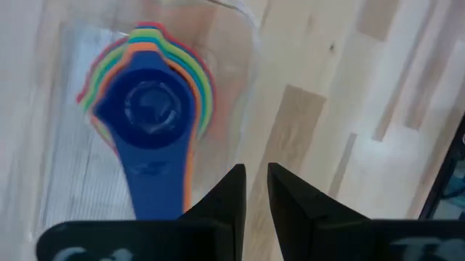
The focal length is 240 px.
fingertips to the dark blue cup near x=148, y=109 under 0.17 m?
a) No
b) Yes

b) Yes

